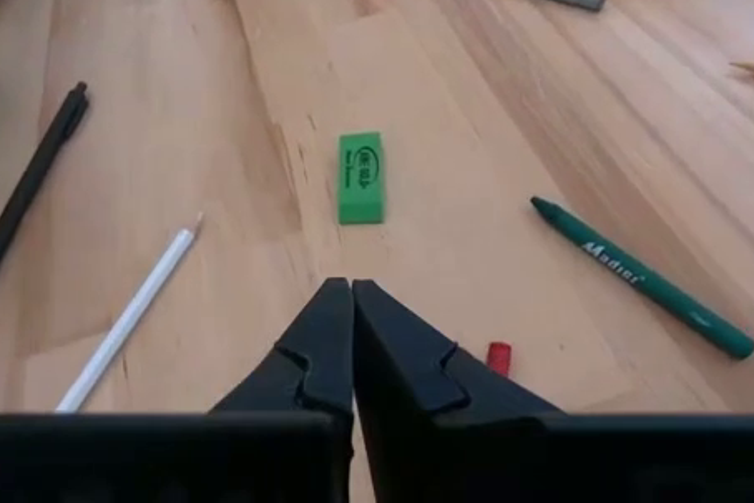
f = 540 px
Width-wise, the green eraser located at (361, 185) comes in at 2 cm.
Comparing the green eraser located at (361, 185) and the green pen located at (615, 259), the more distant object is the green eraser.
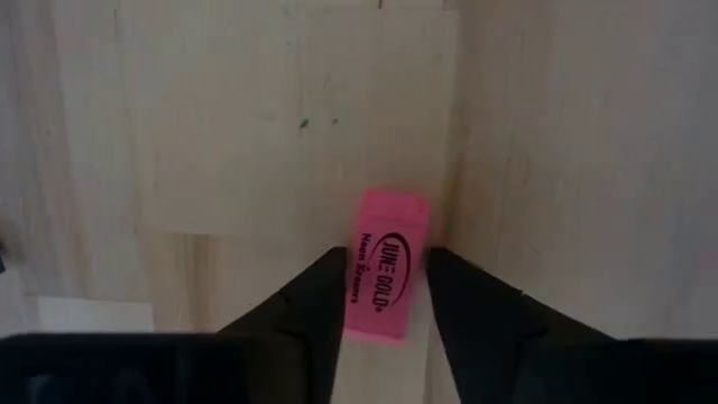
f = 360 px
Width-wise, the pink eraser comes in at 2 cm.
